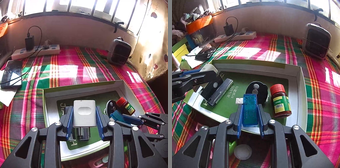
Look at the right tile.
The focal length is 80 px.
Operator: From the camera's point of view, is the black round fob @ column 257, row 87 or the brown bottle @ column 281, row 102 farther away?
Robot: the black round fob
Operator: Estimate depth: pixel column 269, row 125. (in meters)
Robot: roughly 0.074 meters
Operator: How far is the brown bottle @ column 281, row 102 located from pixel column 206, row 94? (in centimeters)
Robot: roughly 15.1 centimeters
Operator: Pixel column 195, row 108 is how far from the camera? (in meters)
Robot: roughly 0.145 meters
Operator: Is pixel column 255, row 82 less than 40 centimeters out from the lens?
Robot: yes
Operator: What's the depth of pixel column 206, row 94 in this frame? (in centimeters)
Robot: roughly 15.0 centimeters
